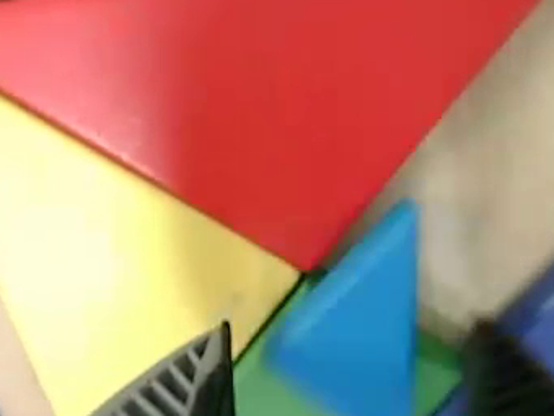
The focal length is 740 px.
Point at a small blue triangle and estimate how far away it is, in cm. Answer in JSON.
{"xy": [346, 345], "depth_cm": 12.3}
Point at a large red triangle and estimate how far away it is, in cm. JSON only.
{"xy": [269, 80], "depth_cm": 10.7}
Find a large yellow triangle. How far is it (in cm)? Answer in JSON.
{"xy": [109, 273], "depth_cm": 12.7}
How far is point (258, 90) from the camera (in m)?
0.108
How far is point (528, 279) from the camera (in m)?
0.132
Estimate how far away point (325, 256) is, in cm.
12.6
